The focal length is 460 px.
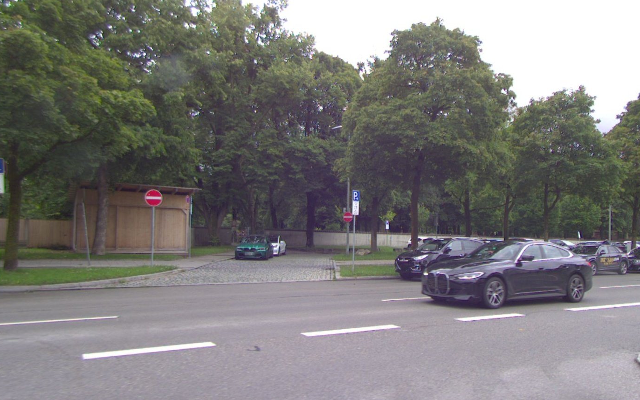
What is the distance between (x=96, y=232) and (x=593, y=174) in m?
24.8

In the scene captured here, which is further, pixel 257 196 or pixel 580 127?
pixel 257 196

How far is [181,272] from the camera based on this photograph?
1689cm

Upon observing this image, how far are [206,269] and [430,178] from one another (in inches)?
422

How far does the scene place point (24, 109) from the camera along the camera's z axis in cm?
1257

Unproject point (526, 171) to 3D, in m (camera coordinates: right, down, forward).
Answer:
(10.90, -1.42, 23.94)

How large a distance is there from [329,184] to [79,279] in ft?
98.7

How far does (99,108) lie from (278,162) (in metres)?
22.2

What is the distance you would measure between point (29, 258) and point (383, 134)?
15.4 metres

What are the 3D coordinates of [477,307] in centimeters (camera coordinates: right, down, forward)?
(325, 213, 926)

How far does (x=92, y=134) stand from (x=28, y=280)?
193 inches

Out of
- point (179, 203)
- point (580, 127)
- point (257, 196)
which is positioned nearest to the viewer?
point (580, 127)

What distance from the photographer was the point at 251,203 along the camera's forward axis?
57.6 m

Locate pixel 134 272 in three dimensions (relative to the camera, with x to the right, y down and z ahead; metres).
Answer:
(-6.16, 2.32, 15.29)

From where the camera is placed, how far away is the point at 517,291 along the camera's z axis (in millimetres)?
9984

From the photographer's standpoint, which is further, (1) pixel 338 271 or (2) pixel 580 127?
(2) pixel 580 127

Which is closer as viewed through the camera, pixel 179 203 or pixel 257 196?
pixel 179 203

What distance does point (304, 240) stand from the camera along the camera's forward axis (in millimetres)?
43179

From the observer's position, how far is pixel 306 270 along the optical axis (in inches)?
746

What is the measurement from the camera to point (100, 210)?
2214 centimetres

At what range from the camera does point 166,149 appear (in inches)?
849

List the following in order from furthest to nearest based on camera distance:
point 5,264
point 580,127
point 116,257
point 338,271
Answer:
1. point 580,127
2. point 116,257
3. point 338,271
4. point 5,264

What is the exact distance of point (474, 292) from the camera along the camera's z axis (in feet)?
33.2
